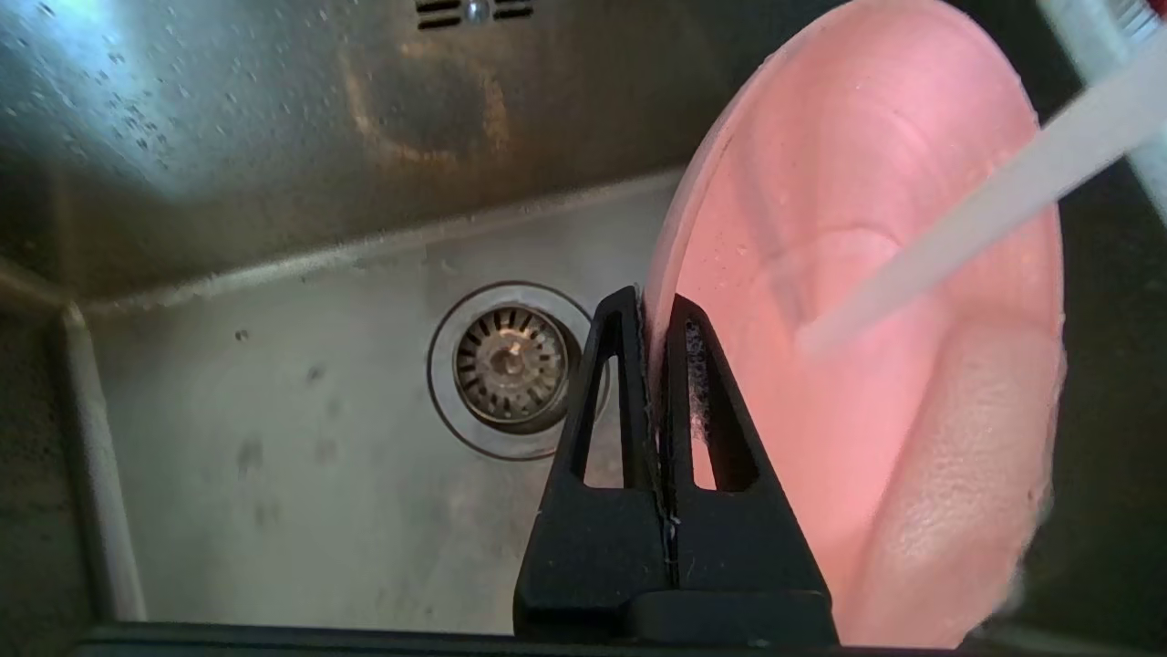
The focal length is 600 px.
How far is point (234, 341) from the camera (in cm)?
33.2
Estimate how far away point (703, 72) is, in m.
0.33
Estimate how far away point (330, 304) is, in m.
0.35
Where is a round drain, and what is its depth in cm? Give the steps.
Location: (512, 331)
Edge pixels: (478, 450), (524, 283)
Apparent size = sqrt((524 - 478)^2 + (450 - 283)^2) = 173 px
Real size ≈ 10.8 cm
Distance = focal length * real size / apparent size = 600 * 10.8 / 173 = 37.5 cm
